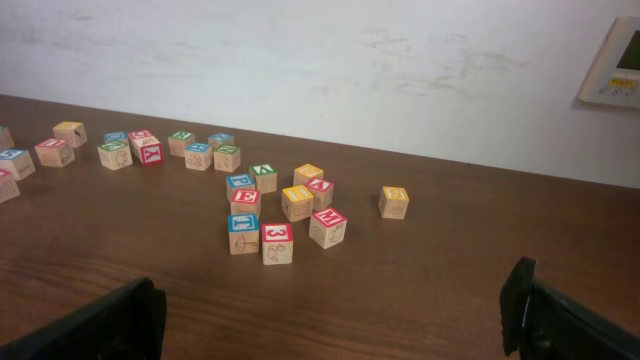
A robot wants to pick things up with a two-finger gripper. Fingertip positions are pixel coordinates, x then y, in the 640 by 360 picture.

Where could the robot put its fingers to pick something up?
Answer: [[372, 207], [410, 210]]

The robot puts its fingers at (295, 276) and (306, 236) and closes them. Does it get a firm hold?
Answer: No

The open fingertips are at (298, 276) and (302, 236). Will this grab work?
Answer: No

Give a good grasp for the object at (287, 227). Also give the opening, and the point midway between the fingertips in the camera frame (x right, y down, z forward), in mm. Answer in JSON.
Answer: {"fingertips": [[277, 274], [300, 233]], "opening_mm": 67, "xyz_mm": [-28, 78, 343]}

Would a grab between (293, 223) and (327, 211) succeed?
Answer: No

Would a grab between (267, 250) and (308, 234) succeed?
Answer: No

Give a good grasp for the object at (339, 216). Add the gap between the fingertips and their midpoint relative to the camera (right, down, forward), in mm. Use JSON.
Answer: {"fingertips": [[295, 227], [357, 243]], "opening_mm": 74, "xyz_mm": [10, 65, 374]}

